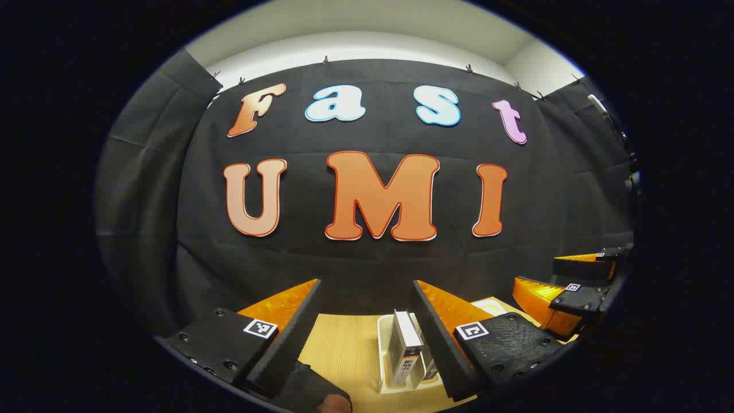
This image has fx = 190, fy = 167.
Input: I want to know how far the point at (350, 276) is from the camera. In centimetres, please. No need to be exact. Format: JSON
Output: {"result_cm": 64}
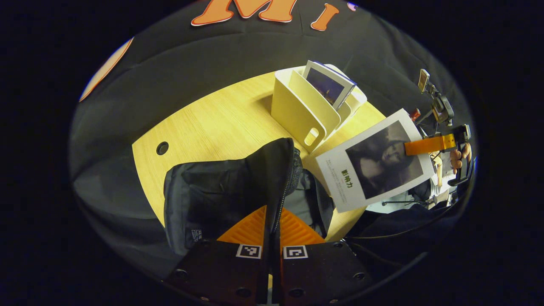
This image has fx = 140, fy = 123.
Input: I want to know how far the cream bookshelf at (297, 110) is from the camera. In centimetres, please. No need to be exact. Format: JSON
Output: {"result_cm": 36}
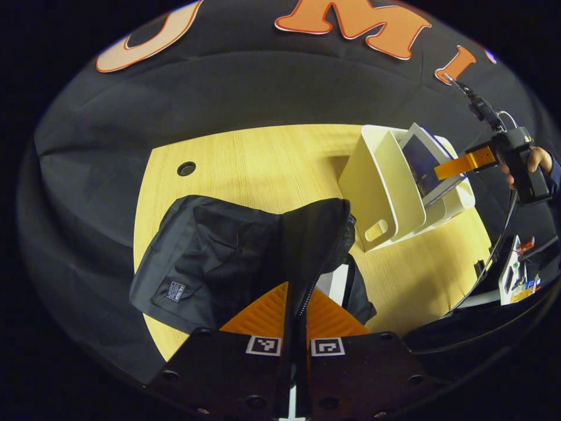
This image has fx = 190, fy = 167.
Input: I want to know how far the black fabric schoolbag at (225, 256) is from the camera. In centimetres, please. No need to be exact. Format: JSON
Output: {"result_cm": 33}
